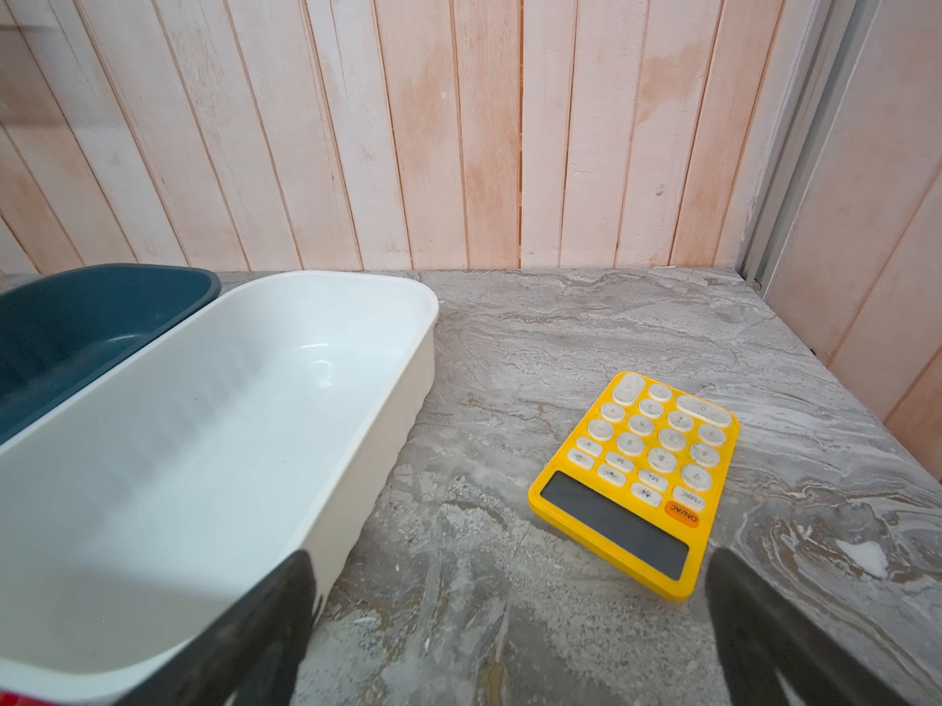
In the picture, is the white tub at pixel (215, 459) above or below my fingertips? above
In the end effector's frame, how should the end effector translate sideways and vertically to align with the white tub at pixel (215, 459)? left 182 millimetres and down 85 millimetres
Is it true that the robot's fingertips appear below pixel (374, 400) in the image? yes
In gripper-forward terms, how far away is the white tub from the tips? 133 millimetres
